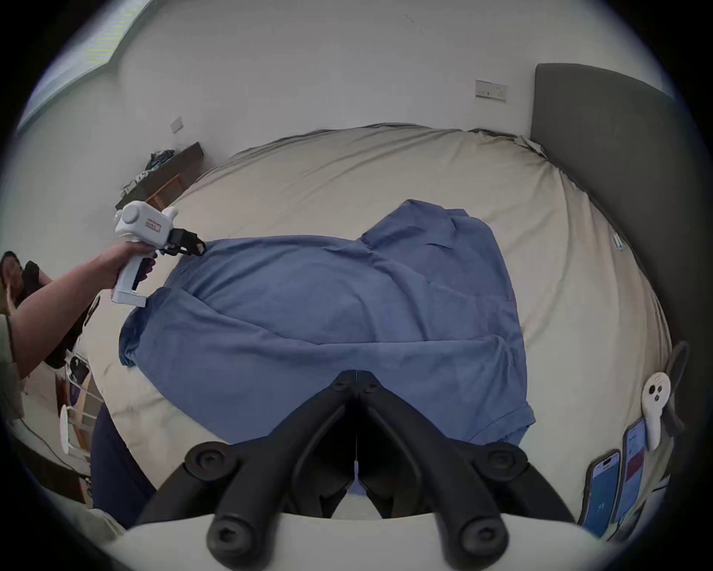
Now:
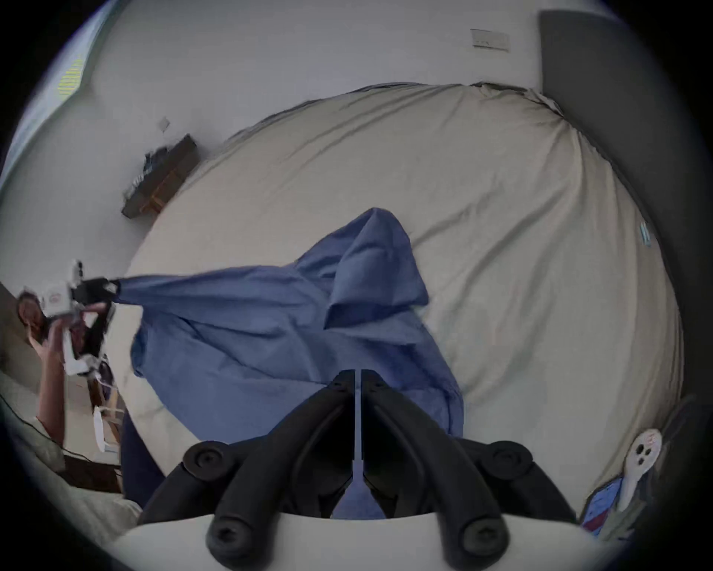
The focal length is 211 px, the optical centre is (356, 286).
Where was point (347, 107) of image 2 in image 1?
[362, 139]
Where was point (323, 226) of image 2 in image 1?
[361, 225]
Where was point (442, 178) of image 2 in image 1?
[457, 200]
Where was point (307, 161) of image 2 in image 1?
[333, 177]
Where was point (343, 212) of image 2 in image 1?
[378, 217]
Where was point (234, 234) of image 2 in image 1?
[261, 227]
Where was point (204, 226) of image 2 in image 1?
[221, 221]
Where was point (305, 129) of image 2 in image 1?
[324, 152]
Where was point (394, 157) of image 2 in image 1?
[415, 181]
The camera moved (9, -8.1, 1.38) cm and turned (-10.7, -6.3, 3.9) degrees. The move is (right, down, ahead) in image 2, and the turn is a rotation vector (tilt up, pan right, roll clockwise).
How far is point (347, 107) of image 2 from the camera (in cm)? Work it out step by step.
Same point in image 1: (362, 139)
Lens distortion: too large to triangulate
Estimated depth: about 62.6 cm
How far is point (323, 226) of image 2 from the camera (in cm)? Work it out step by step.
Same point in image 1: (361, 225)
Lens distortion: small
With the camera's turn undone = (361, 225) rotated by (10.7, 6.3, -3.9) degrees = (380, 178)
Disparity in x = 380 - 323 = 57 px
Pixels from centre = 380 - 356 = 24 px
Depth = (focal length * move right - pixels from centre * move ahead) / disparity = (211 * 9 - 24 * 1.38) / 57 = (1899 - 33.12) / 57 = 1865.88 / 57 = 32.7 cm
